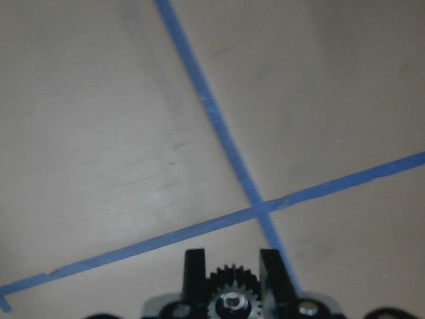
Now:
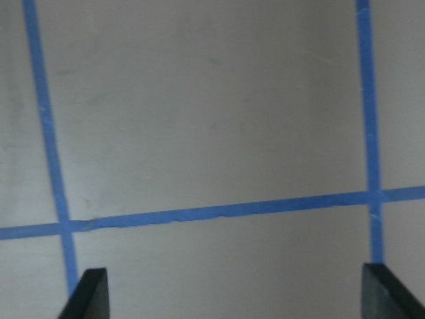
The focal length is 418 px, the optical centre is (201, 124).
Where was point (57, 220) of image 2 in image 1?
[249, 205]
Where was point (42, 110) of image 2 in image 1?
[204, 100]
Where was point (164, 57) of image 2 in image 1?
[332, 0]
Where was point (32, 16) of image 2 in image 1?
[166, 1]
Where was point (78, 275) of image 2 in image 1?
[283, 251]
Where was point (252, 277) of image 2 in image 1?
out of view
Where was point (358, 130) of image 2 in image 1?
out of view
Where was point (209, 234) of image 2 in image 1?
[420, 182]
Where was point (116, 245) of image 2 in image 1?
[317, 215]
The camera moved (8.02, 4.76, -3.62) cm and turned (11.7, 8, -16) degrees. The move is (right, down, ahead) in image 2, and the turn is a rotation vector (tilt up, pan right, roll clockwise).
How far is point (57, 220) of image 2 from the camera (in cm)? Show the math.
Match in image 1: (249, 205)
Lens distortion: small
Corrected for the turn = (249, 205) rotated by (-11.7, -8, 16) degrees = (154, 300)
Disparity in x = 154 - 57 = 97 px
Pixels from centre = 154 - 201 = -47 px
Depth = (focal length * move right - pixels from centre * move ahead) / disparity = (418 * 8.02 - (-47) * (-3.62)) / 97 = (3352.36 - 170.14) / 97 = 3182.22 / 97 = 32.8 cm
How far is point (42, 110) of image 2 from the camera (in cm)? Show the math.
Match in image 1: (204, 100)
Lens distortion: small
Corrected for the turn = (204, 100) rotated by (-11.7, -8, 16) degrees = (140, 179)
Disparity in x = 140 - 42 = 98 px
Pixels from centre = 140 - 201 = -61 px
Depth = (focal length * move right - pixels from centre * move ahead) / disparity = (418 * 8.02 - (-61) * (-3.62)) / 98 = (3352.36 - 220.82) / 98 = 3131.54 / 98 = 32.0 cm
